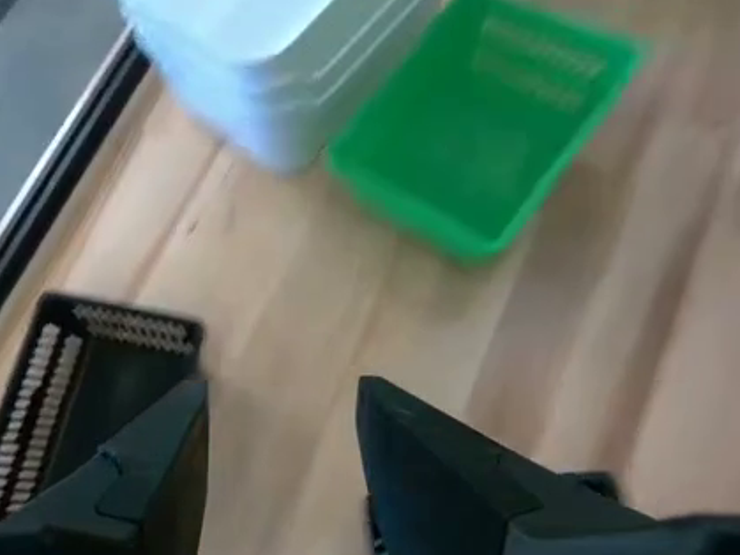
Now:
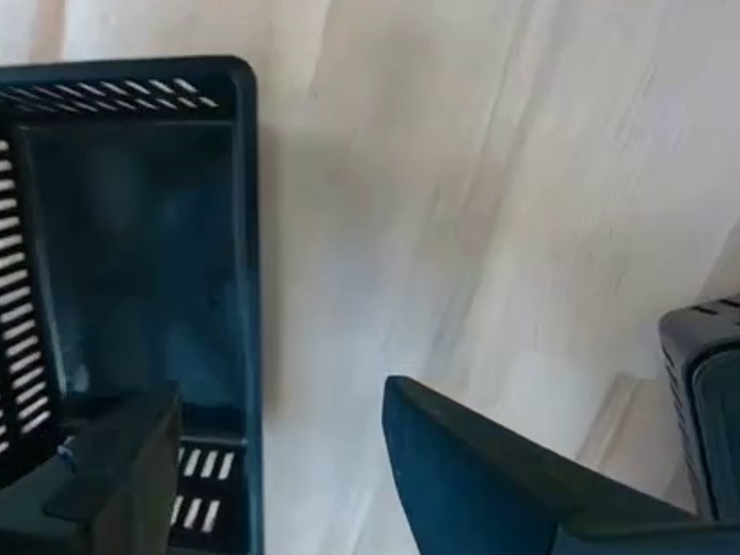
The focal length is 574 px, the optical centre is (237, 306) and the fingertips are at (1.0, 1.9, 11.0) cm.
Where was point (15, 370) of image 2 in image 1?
[24, 465]
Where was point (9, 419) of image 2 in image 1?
[5, 496]
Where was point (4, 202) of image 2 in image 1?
[65, 370]
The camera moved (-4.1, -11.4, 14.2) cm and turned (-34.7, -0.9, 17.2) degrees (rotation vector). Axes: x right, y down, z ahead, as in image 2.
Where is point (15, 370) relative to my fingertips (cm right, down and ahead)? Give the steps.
Same point in image 1: (24, 465)
Lens distortion: small
Without the rotation = (24, 465) rotated by (34.7, 0.9, -17.2) degrees = (39, 167)
Parallax in y = 167 - 370 = -203 px
Pixels from centre = 167 - 306 = -139 px
Depth = (focal length × move down - pixels from centre × move ahead) / parallax = (574 × (-11.4) - (-139) × 14.2) / (-203) = (-6543.6 - (-1973.8)) / (-203) = -4569.8 / (-203) = 22.5 cm
Right of the camera = (x - centre x) × depth / focal length = (15 - 237) × 22.5 / 574 = -8.7 cm
Down from the camera = (y - centre y) × depth / focal length = (370 - 306) × 22.5 / 574 = 2.5 cm
Offset = (right, down, depth) - fingertips = (-8.7, 2.5, 22.5) - (1.0, 1.9, 11.0) = (-9.7, 0.6, 11.5) cm
Between the fingers? no
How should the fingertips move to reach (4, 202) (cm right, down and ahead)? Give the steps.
Same point in image 1: (65, 370)
Lens distortion: small
Without the rotation = (65, 370) rotated by (34.7, 0.9, -17.2) degrees = (31, 59)
Parallax in y = 59 - 202 = -143 px
Pixels from centre = 59 - 306 = -247 px
Depth = (focal length × move down - pixels from centre × move ahead) / parallax = (574 × (-11.4) - (-247) × 14.2) / (-143) = (-6543.6 - (-3507.4)) / (-143) = -3036.2 / (-143) = 21.2 cm
Right of the camera = (x - centre x) × depth / focal length = (4 - 237) × 21.2 / 574 = -8.6 cm
Down from the camera = (y - centre y) × depth / focal length = (202 - 306) × 21.2 / 574 = -3.8 cm
Offset = (right, down, depth) - fingertips = (-8.6, -3.8, 21.2) - (1.0, 1.9, 11.0) = (-9.6, -5.7, 10.2) cm
Between the fingers? no
